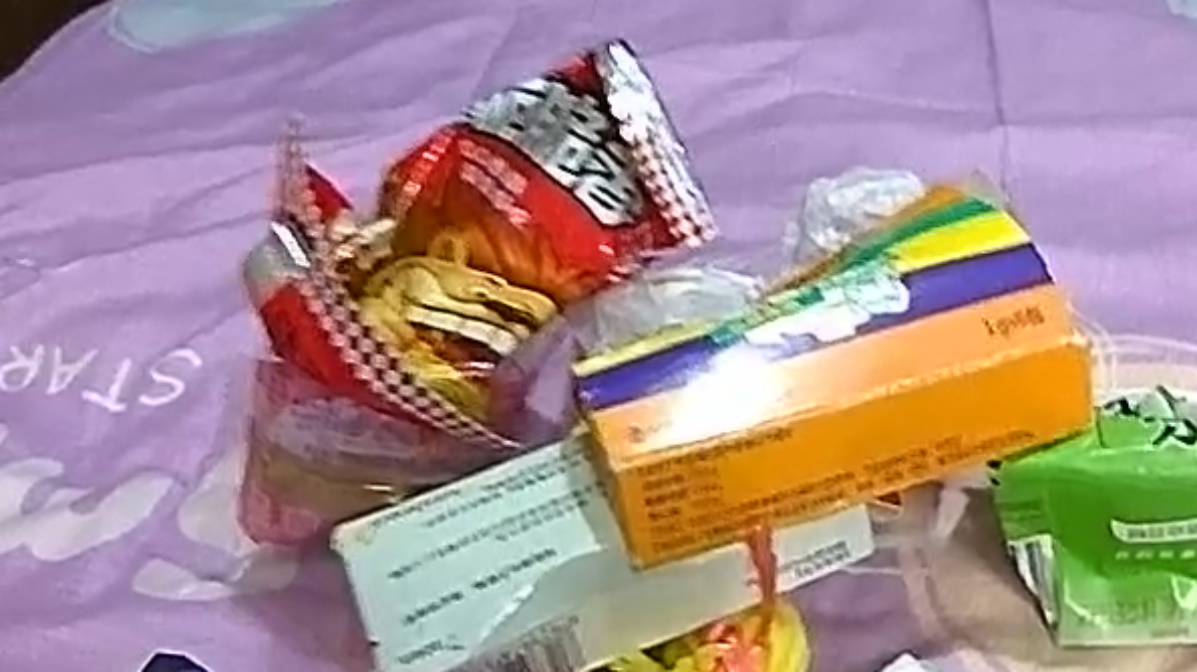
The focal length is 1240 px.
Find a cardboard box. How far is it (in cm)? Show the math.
Pixel: (916, 357)
Edges: (797, 277), (875, 497)
Size in pixels = √((875 - 797)² + (497 - 277)²) = 233 px
Actual size ≈ 4.7 cm
Distance = focal length · actual size / size in pixels = 1240 · 4.7 / 233 = 25.0 cm
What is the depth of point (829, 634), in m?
0.282
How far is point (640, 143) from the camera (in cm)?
28.0
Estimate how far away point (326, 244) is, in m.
0.242
